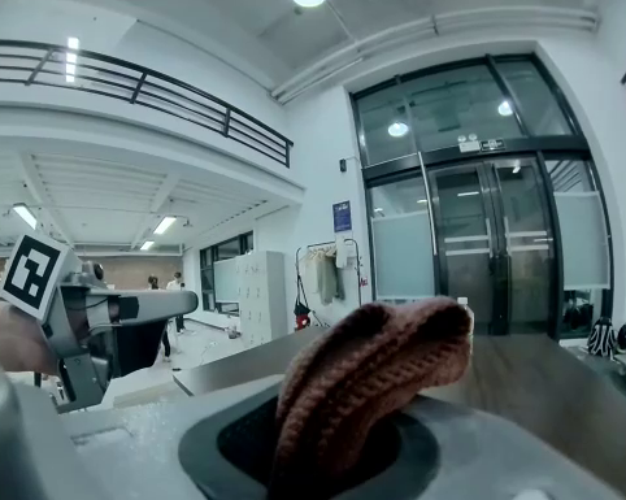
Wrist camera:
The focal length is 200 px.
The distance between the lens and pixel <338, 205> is 298 centimeters.
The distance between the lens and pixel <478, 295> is 200 centimeters.
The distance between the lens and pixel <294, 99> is 375 centimeters.
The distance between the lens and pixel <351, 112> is 314 centimeters.
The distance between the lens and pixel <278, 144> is 340 centimeters.
